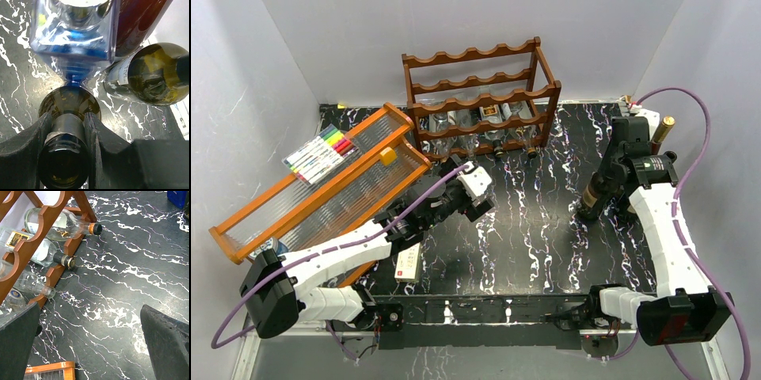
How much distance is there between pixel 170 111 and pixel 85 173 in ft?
1.174

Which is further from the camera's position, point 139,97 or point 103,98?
point 103,98

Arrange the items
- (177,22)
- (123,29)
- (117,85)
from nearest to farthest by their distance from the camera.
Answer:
(123,29) → (117,85) → (177,22)

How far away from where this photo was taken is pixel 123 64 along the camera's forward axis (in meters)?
0.240

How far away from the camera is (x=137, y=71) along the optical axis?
0.661 feet

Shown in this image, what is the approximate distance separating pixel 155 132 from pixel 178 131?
0.053 m

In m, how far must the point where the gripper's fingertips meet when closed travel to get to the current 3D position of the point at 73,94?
0.035

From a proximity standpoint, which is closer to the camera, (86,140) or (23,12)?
(86,140)

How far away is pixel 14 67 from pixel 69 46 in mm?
306

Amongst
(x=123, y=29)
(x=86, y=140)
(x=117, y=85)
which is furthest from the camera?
(x=117, y=85)

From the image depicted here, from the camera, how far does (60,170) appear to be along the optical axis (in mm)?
93

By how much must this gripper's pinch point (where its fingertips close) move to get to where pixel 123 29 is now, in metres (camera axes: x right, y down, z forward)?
(0.057, -0.096, 0.060)

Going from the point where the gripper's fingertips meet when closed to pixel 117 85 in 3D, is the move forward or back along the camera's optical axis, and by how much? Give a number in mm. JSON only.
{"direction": "forward", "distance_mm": 114}

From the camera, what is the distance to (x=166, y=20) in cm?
37.1

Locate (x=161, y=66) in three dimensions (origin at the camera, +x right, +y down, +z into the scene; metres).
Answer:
(0.067, -0.028, 0.179)

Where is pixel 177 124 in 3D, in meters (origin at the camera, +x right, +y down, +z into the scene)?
(0.188, 0.069, 0.410)

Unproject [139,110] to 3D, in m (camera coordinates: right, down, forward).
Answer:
(0.101, 0.037, 0.396)

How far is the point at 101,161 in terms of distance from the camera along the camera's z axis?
0.230ft

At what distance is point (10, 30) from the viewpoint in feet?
1.175

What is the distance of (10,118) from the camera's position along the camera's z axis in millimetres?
361

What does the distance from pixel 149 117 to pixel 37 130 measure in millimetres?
341

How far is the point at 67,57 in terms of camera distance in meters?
0.109

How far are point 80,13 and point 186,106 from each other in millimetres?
414

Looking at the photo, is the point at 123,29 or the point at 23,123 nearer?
the point at 123,29

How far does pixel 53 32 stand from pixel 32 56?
29.2 cm

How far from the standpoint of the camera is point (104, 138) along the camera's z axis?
8.9cm

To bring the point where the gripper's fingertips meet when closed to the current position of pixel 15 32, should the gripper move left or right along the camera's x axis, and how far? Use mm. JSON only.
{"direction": "left", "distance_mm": 151}
